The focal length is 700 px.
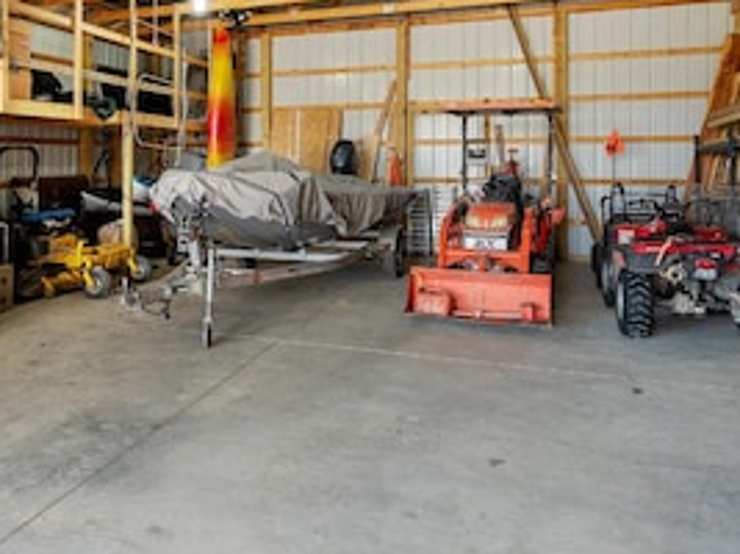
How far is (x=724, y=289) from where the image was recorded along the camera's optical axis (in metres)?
7.67

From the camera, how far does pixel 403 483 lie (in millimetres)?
3995

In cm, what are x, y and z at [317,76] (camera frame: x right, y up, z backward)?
(-115, 412, -1387)

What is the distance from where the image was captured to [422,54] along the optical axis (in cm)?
1348

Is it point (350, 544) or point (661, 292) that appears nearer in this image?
point (350, 544)

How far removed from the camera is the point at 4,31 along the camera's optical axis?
6.51 meters

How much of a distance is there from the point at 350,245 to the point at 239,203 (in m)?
2.32

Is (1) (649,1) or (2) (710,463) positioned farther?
(1) (649,1)

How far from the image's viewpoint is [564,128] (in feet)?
43.2

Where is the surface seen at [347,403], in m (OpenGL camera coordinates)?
(-0.23, -0.85, -5.19)

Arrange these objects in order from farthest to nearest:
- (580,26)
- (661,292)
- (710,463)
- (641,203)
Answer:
(580,26) > (641,203) > (661,292) > (710,463)

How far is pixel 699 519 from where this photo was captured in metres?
3.90

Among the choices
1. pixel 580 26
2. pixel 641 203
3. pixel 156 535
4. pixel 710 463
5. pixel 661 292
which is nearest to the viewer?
pixel 156 535

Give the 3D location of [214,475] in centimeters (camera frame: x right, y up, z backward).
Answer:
(-88, -104, -387)

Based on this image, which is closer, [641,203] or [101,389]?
[101,389]

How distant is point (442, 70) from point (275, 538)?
37.6 ft

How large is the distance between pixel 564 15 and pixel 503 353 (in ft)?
27.4

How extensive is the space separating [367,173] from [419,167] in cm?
99

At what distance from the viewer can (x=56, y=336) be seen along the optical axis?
256 inches

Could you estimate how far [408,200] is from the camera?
11761mm

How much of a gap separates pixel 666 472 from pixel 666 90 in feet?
32.7

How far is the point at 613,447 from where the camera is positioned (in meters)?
4.74

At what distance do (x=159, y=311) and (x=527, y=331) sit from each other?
3.88 metres
